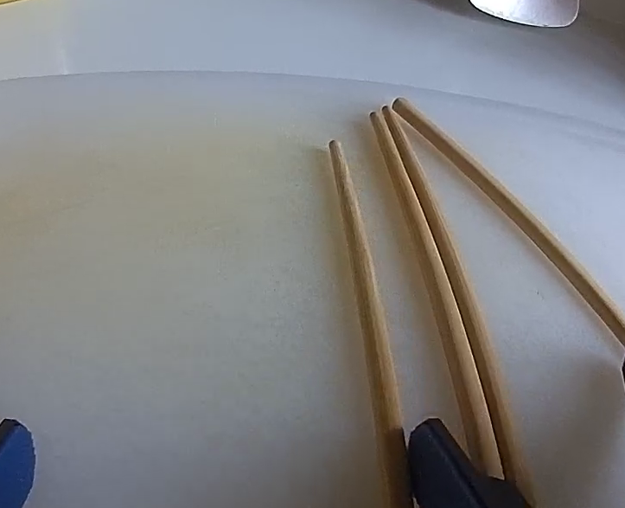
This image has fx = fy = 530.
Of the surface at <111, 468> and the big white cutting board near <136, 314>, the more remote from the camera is the big white cutting board near <136, 314>.
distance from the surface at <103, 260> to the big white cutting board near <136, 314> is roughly 0.023 metres
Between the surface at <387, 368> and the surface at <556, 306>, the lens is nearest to the surface at <387, 368>.
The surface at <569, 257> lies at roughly 0.176 metres from the camera.
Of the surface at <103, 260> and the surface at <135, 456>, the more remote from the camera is the surface at <103, 260>.
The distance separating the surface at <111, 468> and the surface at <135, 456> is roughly 0.007 metres.
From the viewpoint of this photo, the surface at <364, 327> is 0.145 metres away.
